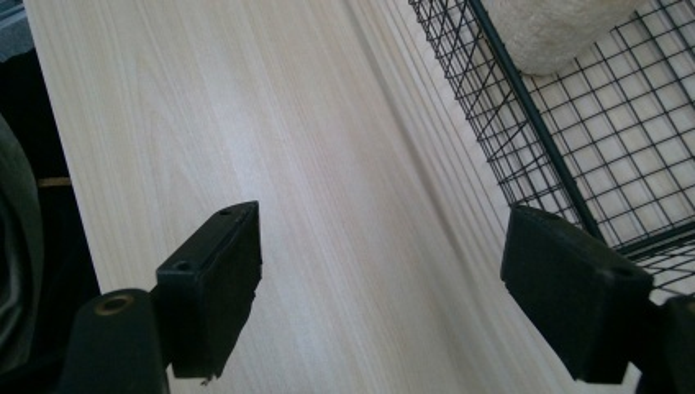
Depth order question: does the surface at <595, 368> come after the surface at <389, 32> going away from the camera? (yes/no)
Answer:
no
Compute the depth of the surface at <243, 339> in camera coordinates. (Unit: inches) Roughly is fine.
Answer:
Estimated at 8 in.
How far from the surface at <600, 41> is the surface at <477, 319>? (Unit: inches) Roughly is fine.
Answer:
~7 in
